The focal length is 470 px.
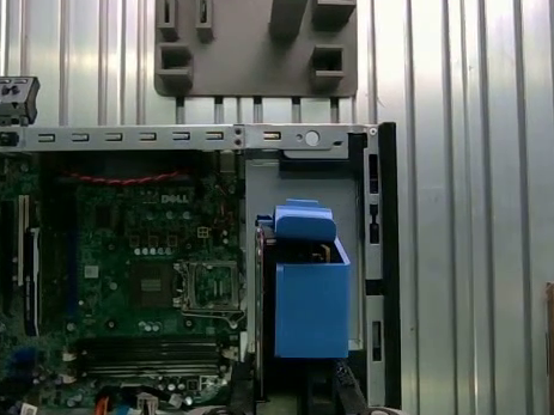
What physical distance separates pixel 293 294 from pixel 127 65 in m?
0.42

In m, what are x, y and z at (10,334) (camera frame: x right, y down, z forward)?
(-0.257, 0.122, 0.450)

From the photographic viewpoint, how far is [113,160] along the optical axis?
319 mm

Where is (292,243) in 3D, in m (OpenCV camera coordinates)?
(0.004, 0.010, 0.138)

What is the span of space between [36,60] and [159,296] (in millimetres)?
270

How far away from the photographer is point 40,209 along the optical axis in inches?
15.20

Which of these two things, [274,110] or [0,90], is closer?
[0,90]

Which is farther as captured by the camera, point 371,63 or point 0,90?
point 371,63

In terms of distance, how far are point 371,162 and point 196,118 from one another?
0.726 feet

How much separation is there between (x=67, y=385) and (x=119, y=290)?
10.2cm

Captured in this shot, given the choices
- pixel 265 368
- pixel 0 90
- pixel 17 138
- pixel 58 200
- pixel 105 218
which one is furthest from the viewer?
pixel 105 218

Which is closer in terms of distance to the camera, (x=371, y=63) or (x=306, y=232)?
(x=306, y=232)

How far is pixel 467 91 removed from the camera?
1.621 feet

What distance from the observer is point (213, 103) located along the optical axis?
0.48 m

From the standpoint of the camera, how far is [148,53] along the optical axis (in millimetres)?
475

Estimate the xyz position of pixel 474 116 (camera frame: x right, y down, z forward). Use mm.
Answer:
(206, -95, 494)

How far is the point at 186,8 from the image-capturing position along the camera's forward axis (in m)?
0.47

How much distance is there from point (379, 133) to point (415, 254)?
0.21 metres

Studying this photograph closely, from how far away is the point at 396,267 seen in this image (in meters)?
0.32

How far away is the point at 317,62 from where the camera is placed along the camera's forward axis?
0.46 meters

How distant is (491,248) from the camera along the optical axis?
494 millimetres

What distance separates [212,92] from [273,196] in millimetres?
193

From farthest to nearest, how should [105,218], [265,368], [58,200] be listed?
[105,218], [58,200], [265,368]
